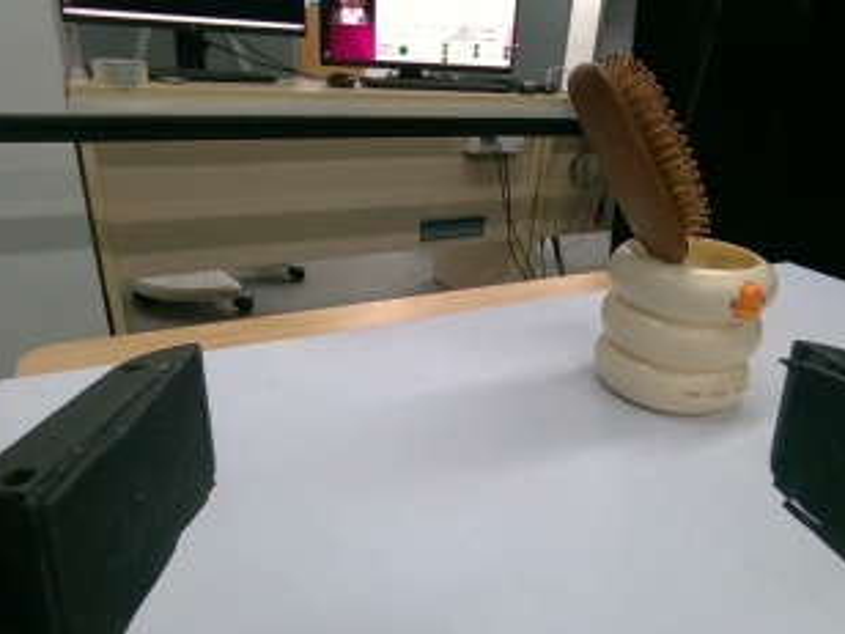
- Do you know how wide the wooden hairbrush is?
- 4.6 cm
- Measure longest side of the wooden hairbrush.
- 11.7 cm
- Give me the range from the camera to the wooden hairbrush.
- 32.0 cm
